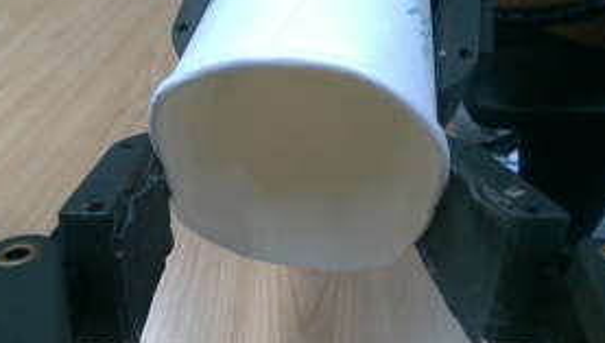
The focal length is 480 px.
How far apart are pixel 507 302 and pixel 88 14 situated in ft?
1.528

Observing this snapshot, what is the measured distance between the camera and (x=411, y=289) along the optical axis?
238 millimetres

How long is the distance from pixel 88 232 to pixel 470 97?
30.2 cm

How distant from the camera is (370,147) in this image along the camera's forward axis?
0.271 feet

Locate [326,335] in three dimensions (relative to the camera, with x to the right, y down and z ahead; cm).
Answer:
(1.0, 7.3, 21.2)

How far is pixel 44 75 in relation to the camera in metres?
0.347

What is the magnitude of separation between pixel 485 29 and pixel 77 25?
0.397 m

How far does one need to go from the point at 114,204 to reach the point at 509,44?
355 mm

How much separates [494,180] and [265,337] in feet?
0.500

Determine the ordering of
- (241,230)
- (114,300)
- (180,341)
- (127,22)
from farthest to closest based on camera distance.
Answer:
(127,22)
(180,341)
(241,230)
(114,300)

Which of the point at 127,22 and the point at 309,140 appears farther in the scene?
the point at 127,22

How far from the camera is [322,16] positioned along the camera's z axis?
0.078 metres

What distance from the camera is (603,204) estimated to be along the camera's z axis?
0.385m

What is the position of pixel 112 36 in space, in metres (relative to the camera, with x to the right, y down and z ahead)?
(-0.168, -0.120, 0.407)

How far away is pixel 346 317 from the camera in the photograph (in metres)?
0.220

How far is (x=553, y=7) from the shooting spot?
27.1 cm

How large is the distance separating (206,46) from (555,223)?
0.060 m

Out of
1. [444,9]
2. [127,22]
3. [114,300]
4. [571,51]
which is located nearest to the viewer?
[114,300]

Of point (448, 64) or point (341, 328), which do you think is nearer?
point (448, 64)

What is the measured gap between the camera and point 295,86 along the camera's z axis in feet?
0.251

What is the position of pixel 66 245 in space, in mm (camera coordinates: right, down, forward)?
(-34, 11, 66)

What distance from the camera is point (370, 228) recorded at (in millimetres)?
94

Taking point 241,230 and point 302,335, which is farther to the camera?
point 302,335
